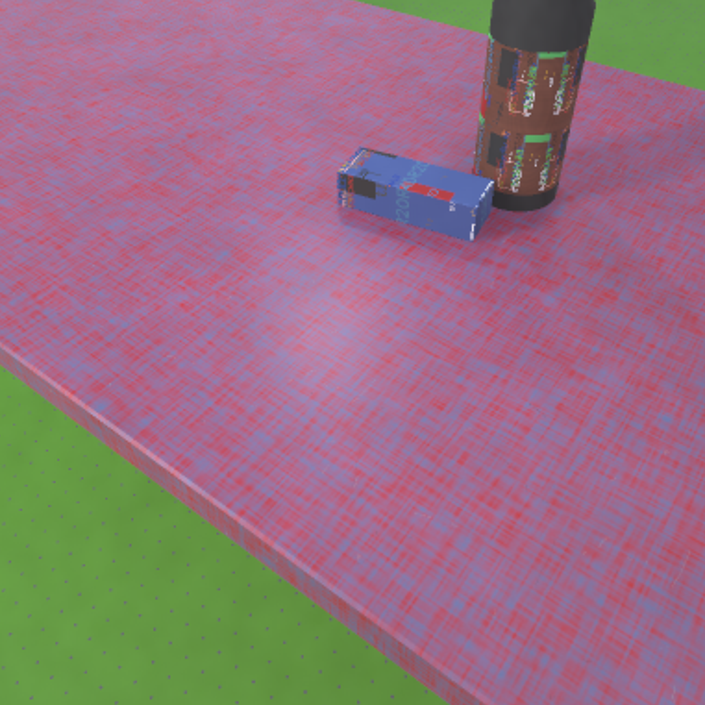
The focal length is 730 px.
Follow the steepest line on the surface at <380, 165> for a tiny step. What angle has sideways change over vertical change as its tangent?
about 90 deg
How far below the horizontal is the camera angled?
about 47 deg
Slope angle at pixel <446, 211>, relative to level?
about 89 deg
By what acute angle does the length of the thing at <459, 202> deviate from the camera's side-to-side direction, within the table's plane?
about 27 deg
